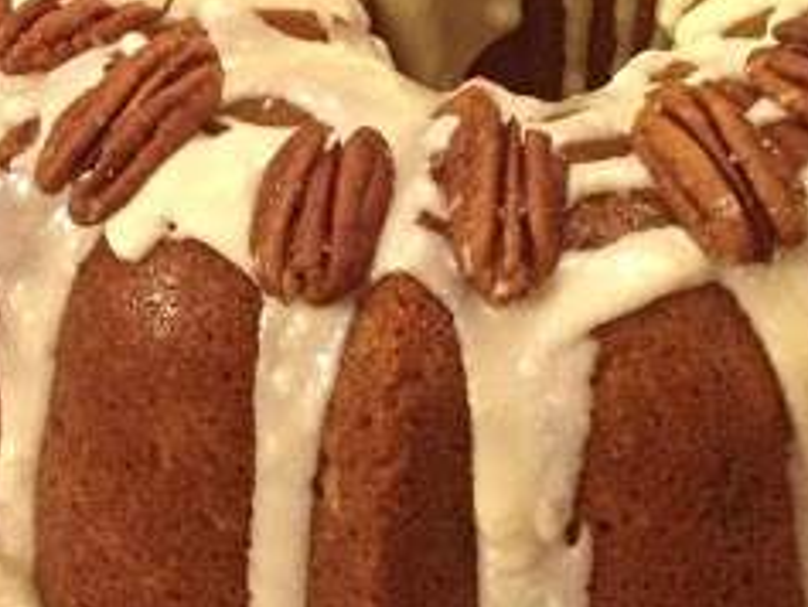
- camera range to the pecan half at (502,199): 484 mm
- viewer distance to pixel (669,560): 489 mm
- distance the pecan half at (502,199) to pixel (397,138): 26 mm
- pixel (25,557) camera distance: 529 mm
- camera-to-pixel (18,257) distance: 509 mm
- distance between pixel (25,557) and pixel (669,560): 117 mm
